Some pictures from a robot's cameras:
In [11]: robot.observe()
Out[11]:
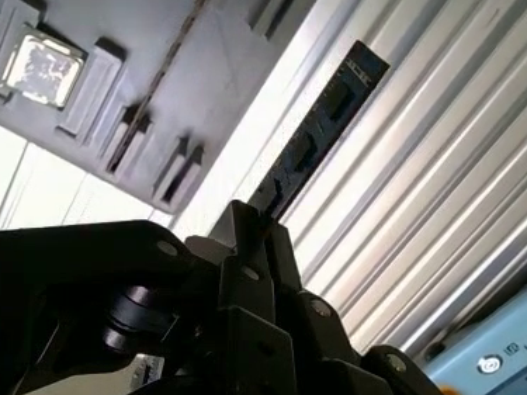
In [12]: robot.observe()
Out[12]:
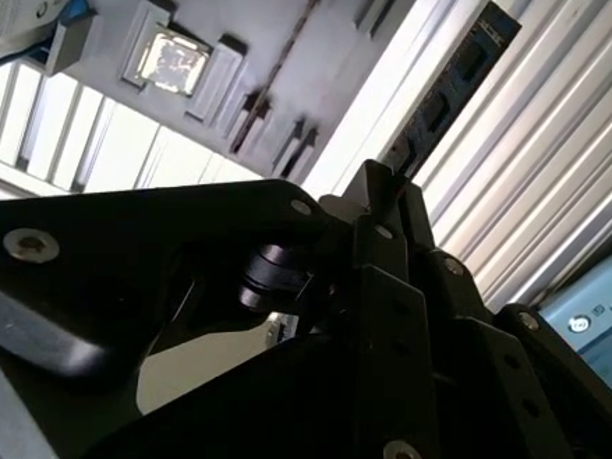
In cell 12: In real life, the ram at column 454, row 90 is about 4.8 centimeters long.
